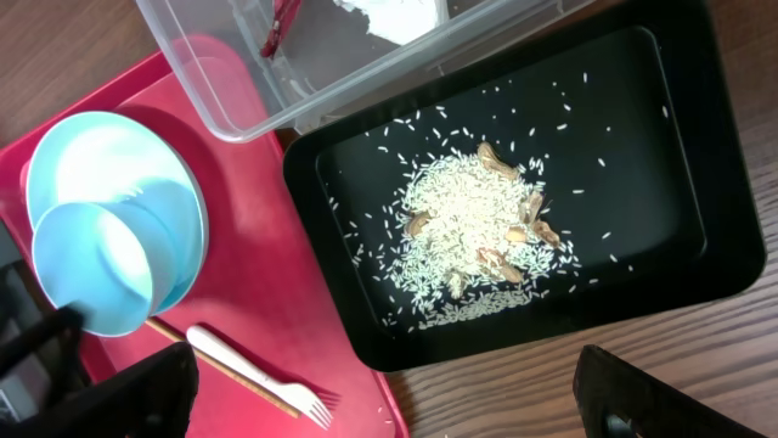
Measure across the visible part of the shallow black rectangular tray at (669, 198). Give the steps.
Physical size ≈ 27.3 cm
Opposite edges: (308, 236), (737, 135)
Size in the image = √((737 - 308)² + (236 - 135)²) = 441 px
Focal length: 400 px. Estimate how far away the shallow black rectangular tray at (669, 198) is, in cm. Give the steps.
Distance from the camera = focal length × physical size / size in the image = 400 × 27.3 / 441 = 24.8 cm
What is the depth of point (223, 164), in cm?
33.1
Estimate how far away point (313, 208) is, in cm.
29.9
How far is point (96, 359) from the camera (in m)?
0.401
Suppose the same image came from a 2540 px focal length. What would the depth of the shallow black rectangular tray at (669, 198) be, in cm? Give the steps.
Distance from the camera = focal length × physical size / size in the image = 2540 × 27.3 / 441 = 157.2 cm
